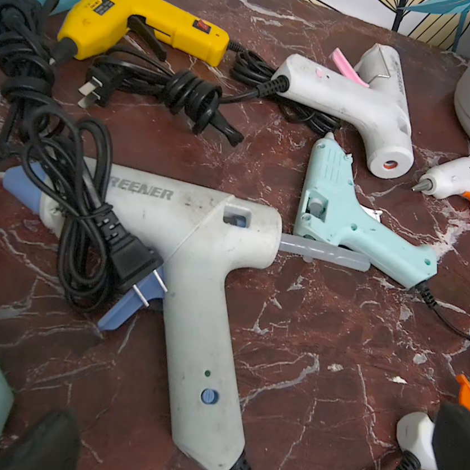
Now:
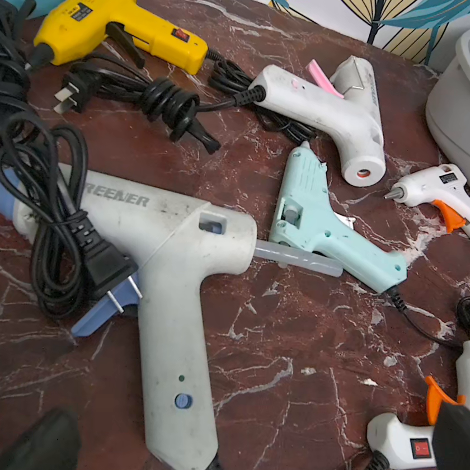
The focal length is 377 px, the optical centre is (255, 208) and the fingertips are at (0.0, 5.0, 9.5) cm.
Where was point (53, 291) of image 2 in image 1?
[79, 285]
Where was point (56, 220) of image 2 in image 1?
[82, 213]
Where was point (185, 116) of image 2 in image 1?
[207, 108]
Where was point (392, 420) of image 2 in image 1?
[423, 419]
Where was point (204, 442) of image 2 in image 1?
[231, 438]
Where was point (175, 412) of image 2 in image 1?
[201, 407]
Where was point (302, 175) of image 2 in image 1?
[327, 167]
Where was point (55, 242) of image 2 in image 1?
[81, 236]
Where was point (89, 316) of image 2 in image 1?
[115, 310]
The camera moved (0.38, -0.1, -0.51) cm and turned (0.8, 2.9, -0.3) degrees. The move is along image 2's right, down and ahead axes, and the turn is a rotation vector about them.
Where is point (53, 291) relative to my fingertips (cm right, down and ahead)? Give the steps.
In image 1: (79, 285)
Lens distortion: small
With the camera's turn undone = (79, 285) rotated by (-0.8, -2.9, 0.3) degrees = (54, 292)
Parallax in x = 54 - 53 = 1 px, too small to triangulate
Depth by eye ≈ 20.4 cm
Right of the camera ≈ -11.0 cm
Down from the camera ≈ 4.2 cm
Offset = (right, down, depth) - fingertips = (-11.0, 4.2, 20.4) - (0.0, 5.0, 9.5) = (-11.0, -0.8, 10.9) cm
Between the fingers? no
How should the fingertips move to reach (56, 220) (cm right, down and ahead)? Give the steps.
In image 1: (82, 213)
Lens distortion: small
With the camera's turn undone = (82, 213) rotated by (-0.8, -2.9, 0.3) degrees = (58, 217)
Parallax in y = 217 - 220 = -3 px, too small to triangulate
Depth by eye ≈ 18.9 cm
Right of the camera = (x - centre x) * depth / focal length = (56 - 255) * 18.9 / 377 = -10.0 cm
Down from the camera = (y - centre y) * depth / focal length = (220 - 208) * 18.9 / 377 = 0.6 cm
Offset = (right, down, depth) - fingertips = (-10.0, 0.6, 18.9) - (0.0, 5.0, 9.5) = (-10.0, -4.4, 9.4) cm
Between the fingers? no
